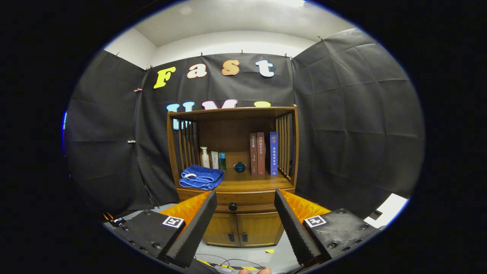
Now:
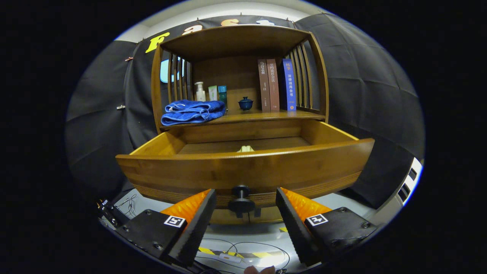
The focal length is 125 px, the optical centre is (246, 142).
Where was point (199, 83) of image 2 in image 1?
[204, 148]
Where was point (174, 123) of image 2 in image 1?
[189, 186]
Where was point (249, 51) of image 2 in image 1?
[244, 118]
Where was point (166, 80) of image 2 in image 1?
[174, 126]
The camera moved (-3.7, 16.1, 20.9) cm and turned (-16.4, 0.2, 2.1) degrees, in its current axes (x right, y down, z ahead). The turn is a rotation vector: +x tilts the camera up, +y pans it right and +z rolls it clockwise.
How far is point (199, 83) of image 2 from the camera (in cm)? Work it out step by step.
Match in image 1: (204, 148)
Lens distortion: too large to triangulate
Depth by eye ≈ 49.5 cm
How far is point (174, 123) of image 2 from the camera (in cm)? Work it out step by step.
Match in image 1: (189, 186)
Lens distortion: too large to triangulate
Depth by eye ≈ 33.4 cm
